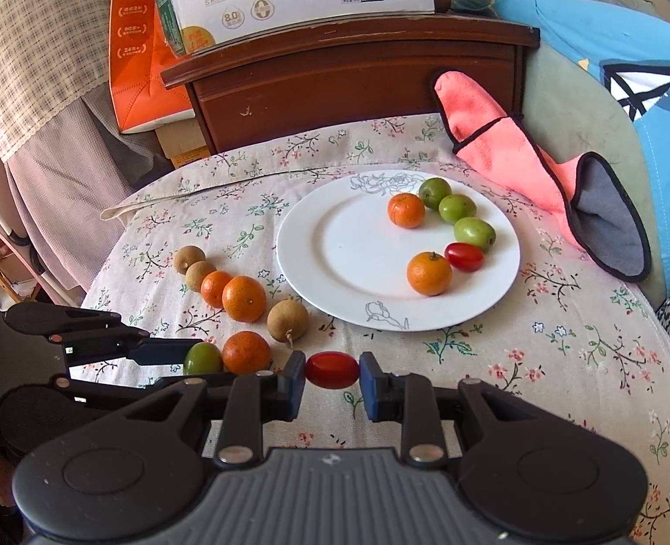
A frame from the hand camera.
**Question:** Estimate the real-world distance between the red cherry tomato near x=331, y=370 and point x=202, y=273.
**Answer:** The distance from the red cherry tomato near x=331, y=370 to point x=202, y=273 is 17.5 cm.

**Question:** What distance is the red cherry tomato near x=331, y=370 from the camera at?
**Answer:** In this image, the depth of the red cherry tomato near x=331, y=370 is roughly 12.9 cm.

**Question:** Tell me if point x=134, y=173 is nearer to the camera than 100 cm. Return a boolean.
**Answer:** True

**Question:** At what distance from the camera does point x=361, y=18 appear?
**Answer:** From where the picture was taken, point x=361, y=18 is about 32.7 cm away.

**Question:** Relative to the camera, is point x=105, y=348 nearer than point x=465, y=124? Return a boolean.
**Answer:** True

